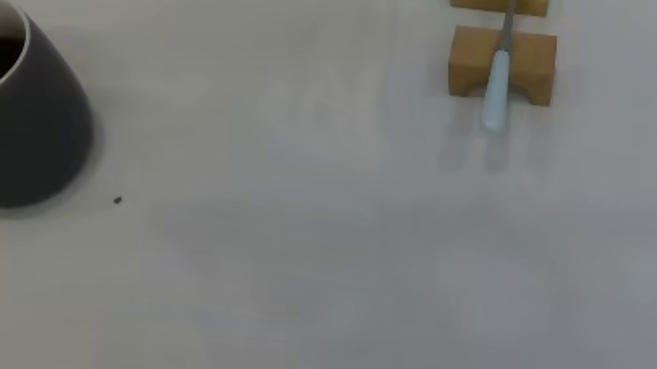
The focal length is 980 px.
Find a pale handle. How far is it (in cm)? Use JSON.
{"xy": [495, 99], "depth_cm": 56.5}
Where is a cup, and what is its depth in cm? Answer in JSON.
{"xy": [25, 110], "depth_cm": 50.8}
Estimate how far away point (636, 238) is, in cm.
54.4
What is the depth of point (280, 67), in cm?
60.1
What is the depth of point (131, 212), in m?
0.550
